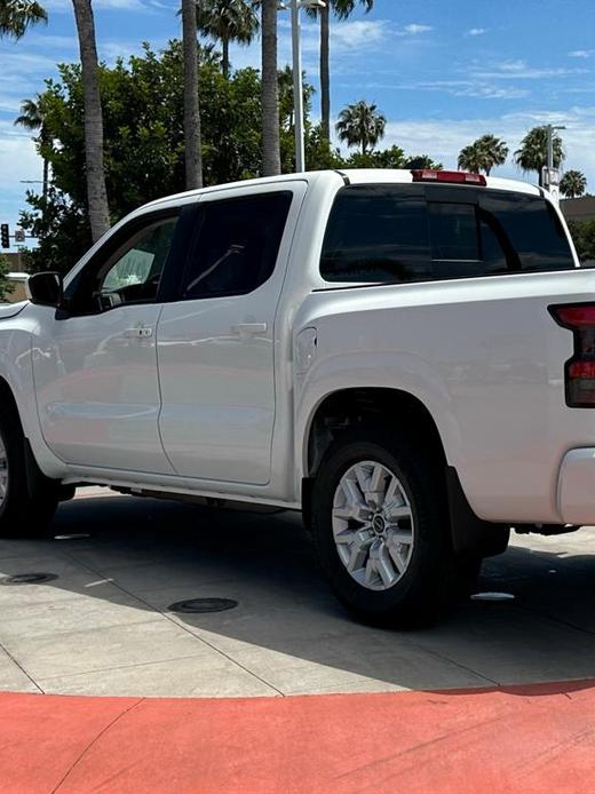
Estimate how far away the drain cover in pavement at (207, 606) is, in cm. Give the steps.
Opposite edges: (168, 606), (238, 605)
Real span ≈ 35.4 cm
Span in pixels = sqrt((238 - 168)^2 + (606 - 605)^2) = 70 px
Focal length ≈ 1230 px
Distance = focal length * real span / span in pixels = 1230 * 35.4 / 70 = 622.0 cm
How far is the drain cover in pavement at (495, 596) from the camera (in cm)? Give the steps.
Opposite edges: (470, 596), (515, 596)
Real span ≈ 23.3 cm
Span in pixels = 515 - 470 = 45 px
Distance = focal length * real span / span in pixels = 1230 * 23.3 / 45 = 636.9 cm
